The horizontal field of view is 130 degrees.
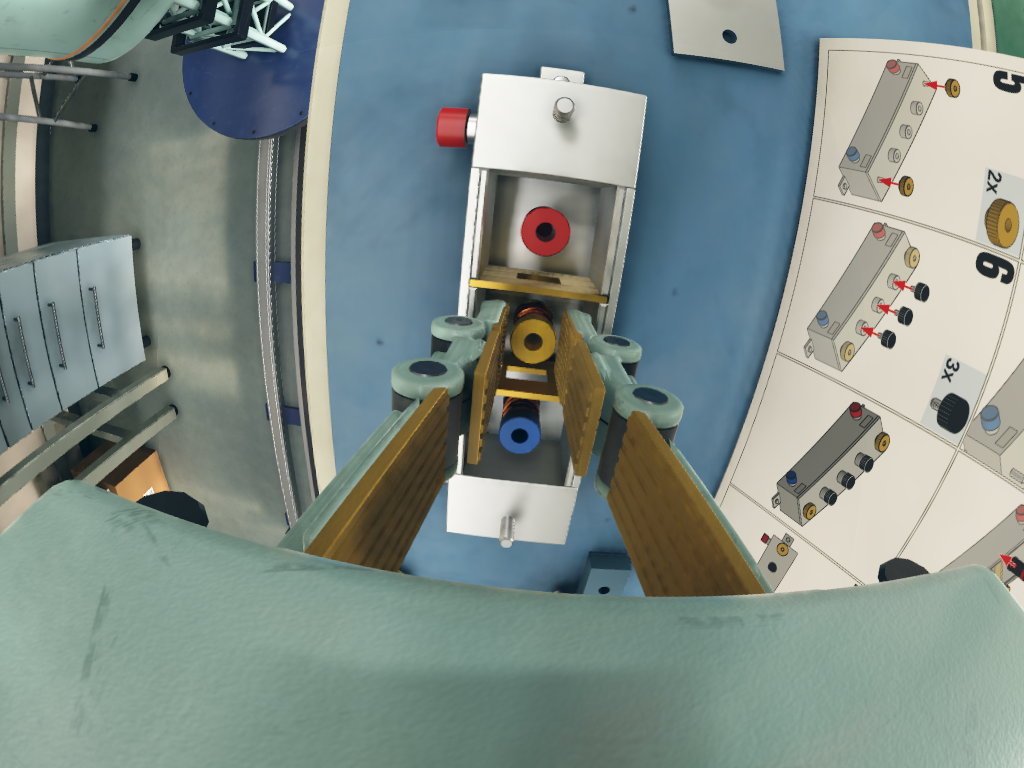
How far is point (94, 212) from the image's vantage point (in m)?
1.026

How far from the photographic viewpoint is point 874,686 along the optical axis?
2.1 cm

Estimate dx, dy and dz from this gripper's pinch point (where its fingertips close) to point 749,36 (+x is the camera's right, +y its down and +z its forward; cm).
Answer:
(12.9, -18.9, -1.7)

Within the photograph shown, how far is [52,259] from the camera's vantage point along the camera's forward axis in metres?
0.700

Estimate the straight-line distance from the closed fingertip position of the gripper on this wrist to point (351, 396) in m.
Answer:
0.150

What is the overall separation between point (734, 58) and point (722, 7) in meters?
0.034

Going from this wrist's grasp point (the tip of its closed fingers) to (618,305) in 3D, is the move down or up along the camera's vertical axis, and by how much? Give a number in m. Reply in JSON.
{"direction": "up", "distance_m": 0.033}

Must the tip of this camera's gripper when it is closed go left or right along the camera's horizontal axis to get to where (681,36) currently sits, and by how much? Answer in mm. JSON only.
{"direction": "right", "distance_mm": 85}

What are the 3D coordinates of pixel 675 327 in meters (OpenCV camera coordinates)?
(0.100, -0.034, 0.262)

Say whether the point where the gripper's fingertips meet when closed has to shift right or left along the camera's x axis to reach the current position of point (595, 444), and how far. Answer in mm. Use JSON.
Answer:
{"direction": "right", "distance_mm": 19}

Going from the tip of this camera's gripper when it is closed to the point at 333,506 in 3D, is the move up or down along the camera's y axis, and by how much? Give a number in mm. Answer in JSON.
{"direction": "down", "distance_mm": 34}

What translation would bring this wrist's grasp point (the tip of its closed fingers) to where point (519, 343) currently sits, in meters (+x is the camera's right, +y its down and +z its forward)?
(-0.006, -0.006, 0.017)

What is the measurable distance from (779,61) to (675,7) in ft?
0.229

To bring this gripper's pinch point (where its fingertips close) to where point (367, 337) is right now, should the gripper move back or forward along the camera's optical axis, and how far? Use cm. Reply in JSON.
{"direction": "forward", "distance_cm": 7.4}

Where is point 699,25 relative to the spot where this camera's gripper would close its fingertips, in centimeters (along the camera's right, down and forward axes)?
(9.7, -18.9, -1.6)

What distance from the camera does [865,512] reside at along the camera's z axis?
0.656 feet

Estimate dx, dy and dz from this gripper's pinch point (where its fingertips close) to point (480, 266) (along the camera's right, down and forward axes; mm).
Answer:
(-24, -40, 3)

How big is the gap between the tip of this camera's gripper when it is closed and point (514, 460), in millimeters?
85

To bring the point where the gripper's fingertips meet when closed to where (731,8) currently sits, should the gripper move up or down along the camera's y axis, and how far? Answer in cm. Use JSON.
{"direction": "up", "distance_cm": 20.4}

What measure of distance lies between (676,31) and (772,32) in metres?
0.064
